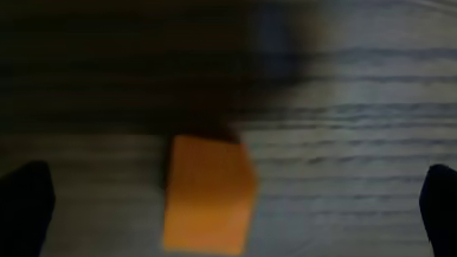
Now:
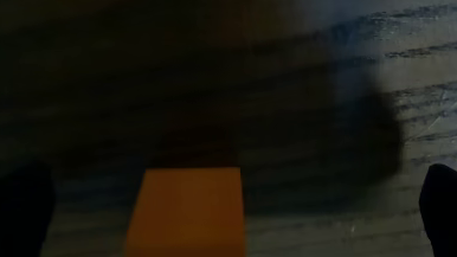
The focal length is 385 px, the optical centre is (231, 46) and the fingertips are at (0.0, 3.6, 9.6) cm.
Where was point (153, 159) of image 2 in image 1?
[182, 126]
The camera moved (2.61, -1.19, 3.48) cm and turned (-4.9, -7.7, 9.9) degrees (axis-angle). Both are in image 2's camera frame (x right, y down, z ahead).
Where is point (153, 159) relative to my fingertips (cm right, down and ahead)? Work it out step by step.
Match in image 1: (182, 126)
Lens distortion: small
Without the rotation = (182, 126) rotated by (4.9, 7.7, -9.9) degrees = (245, 95)
Disparity in x = 245 - 153 = 92 px
Pixels from centre = 245 - 231 = 14 px
Depth = (focal length * move right - pixels from centre * move ahead) / disparity = (385 * 2.61 - 14 * 3.48) / 92 = (1004.85 - 48.72) / 92 = 956.13 / 92 = 10.4 cm
Right of the camera = (x - centre x) * depth / focal length = (153 - 231) * 10.4 / 385 = -2.1 cm
Down from the camera = (y - centre y) * depth / focal length = (159 - 46) * 10.4 / 385 = 3.1 cm
From the fingertips = (right, down, depth) - fingertips = (-2.1, 3.1, 10.4) - (0.0, 3.6, 9.6) = (-2.1, -0.5, 0.8) cm
Between the fingers? maybe
